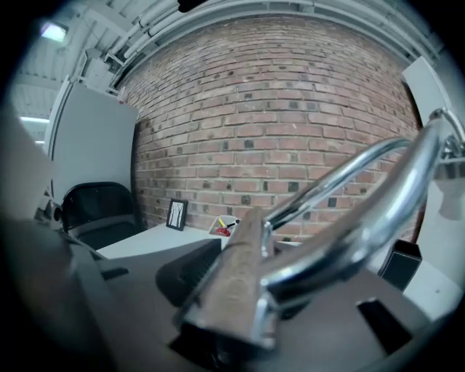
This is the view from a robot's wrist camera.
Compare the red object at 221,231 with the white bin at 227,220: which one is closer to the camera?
red object
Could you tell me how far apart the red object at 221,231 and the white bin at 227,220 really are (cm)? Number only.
7.9
